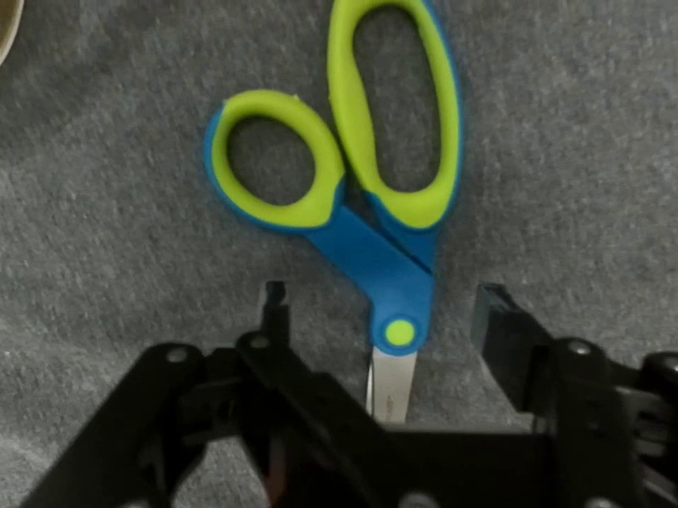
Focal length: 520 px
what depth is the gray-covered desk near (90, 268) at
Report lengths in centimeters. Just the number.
18.5
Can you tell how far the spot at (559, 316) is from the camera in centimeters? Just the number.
20.0
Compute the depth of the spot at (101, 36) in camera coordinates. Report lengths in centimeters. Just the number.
16.1
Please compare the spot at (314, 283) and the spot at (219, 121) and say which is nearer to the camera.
spot at (219, 121)
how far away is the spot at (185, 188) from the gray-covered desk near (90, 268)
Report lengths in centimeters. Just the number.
4.8
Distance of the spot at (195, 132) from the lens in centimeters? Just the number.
17.2
